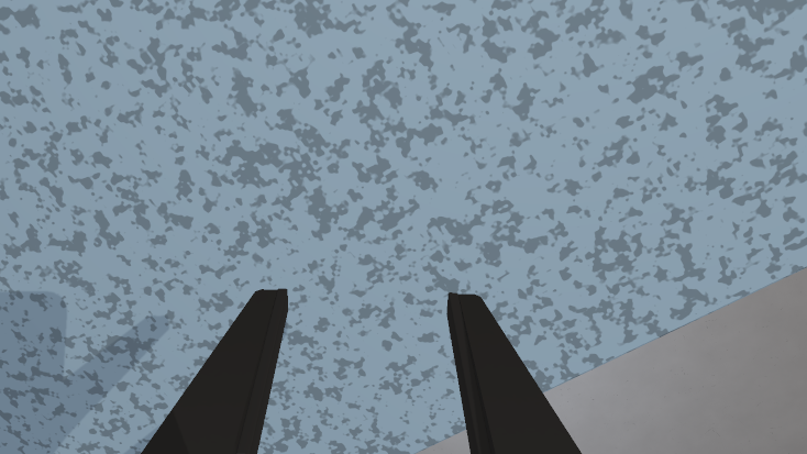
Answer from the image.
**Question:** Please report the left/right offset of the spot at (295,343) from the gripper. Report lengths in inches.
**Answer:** Close to 0.8 inches left.

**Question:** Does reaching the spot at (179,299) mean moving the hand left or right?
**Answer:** That's left.

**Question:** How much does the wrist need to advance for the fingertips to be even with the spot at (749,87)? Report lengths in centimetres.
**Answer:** 5.5 centimetres more.

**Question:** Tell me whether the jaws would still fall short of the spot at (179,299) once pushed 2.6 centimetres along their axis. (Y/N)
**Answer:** Y

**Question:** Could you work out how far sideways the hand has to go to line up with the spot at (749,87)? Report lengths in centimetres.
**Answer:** My estimate is 8.4 centimetres right.

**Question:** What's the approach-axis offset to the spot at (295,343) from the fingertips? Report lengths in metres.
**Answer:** The spot at (295,343): 0.061 metres.

